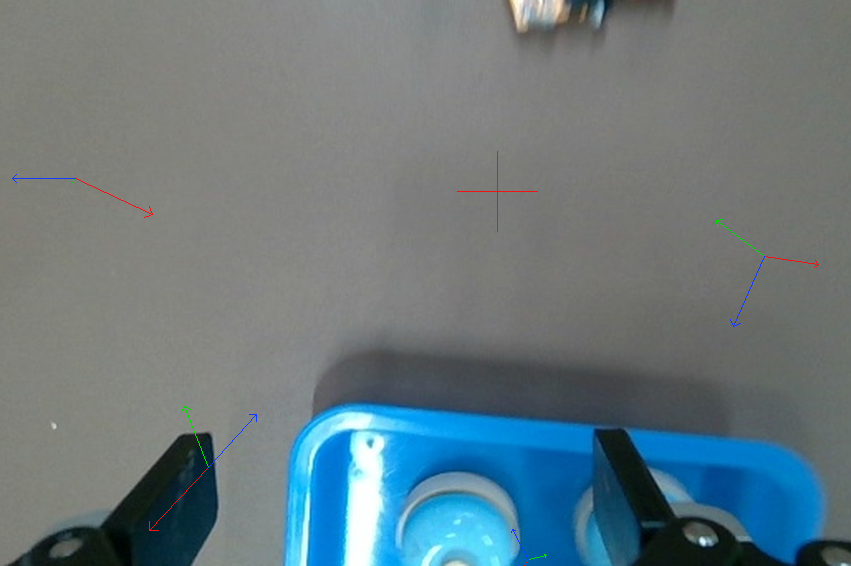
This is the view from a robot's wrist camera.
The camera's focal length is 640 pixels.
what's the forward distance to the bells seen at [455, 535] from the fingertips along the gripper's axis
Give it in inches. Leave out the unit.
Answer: 5.2
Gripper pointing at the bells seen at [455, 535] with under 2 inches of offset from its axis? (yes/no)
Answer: no
